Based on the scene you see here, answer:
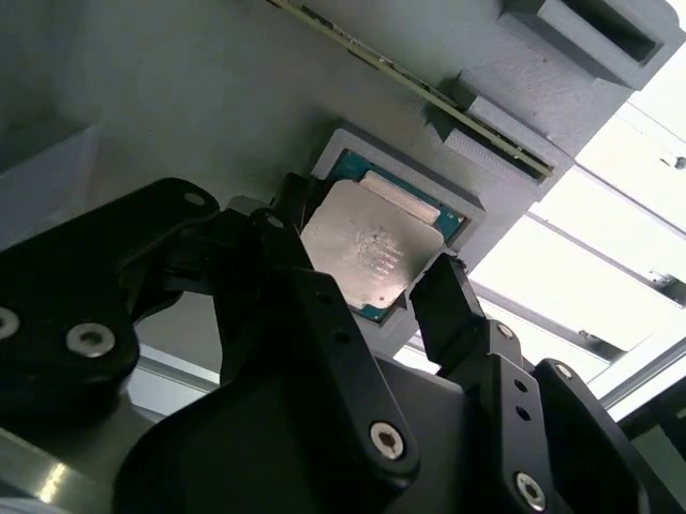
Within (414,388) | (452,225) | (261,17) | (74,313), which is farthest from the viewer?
(452,225)

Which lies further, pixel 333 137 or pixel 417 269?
pixel 417 269

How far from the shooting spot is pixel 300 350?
77 mm

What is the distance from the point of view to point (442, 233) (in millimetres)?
144

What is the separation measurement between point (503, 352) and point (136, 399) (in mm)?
197

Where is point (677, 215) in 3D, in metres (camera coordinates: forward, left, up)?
(0.160, -0.129, 0.015)

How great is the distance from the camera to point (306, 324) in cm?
7.8

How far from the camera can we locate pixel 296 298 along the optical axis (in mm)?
84

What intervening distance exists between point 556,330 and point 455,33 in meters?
0.137

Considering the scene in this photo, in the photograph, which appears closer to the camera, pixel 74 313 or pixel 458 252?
pixel 74 313

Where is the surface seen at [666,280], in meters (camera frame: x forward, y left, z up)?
(0.177, -0.137, -0.011)

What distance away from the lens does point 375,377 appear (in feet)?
0.240

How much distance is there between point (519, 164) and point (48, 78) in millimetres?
146

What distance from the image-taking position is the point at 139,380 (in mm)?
215

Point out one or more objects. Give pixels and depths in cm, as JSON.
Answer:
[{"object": "grey tray", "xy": [162, 96], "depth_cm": 13.4}, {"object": "cpu", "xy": [370, 250], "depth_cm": 14.6}]

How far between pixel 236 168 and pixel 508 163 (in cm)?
8.8

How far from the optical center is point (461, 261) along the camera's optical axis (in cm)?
14.7

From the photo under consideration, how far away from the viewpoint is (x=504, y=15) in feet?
0.390
